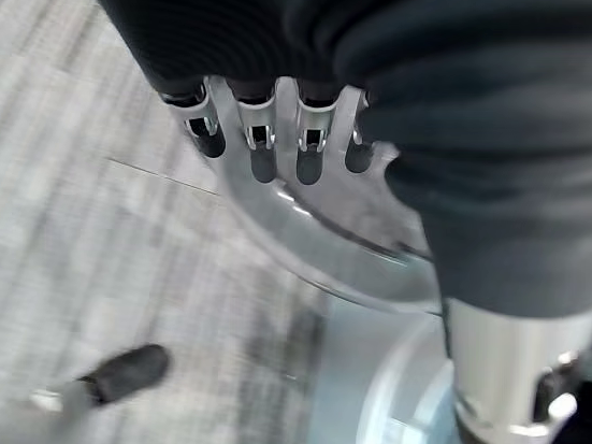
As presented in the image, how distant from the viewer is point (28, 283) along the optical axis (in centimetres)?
47.7

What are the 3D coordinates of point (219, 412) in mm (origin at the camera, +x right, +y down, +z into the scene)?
(-123, 307, 534)

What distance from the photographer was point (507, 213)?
0.184 feet

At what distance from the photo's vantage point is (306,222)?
0.903 ft

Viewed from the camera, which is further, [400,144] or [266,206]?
[266,206]

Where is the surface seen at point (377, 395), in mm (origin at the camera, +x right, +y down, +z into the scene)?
(113, 239, 459)

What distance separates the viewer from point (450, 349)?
0.271 feet

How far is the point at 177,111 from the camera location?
130 mm

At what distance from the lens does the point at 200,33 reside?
0.240 feet

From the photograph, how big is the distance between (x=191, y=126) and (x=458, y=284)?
0.386 ft

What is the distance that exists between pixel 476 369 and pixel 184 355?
1.771 ft

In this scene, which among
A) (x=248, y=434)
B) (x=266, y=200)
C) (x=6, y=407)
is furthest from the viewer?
(x=248, y=434)

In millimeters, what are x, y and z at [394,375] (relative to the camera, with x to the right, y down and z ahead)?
(132, 205, 443)

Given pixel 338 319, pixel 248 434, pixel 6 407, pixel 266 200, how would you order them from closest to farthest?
pixel 266 200
pixel 6 407
pixel 248 434
pixel 338 319

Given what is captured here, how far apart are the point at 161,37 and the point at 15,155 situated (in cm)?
59.2

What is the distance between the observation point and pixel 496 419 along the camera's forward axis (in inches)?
3.02

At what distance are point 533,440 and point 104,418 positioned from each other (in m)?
0.565

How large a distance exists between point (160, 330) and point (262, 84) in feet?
1.677

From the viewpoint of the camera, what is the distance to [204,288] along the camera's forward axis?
1.868 feet

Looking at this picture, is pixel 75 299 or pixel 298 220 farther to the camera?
pixel 75 299

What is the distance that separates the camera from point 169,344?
52.8cm

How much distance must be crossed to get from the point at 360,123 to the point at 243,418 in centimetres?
59.2

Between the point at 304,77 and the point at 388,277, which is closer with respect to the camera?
the point at 304,77
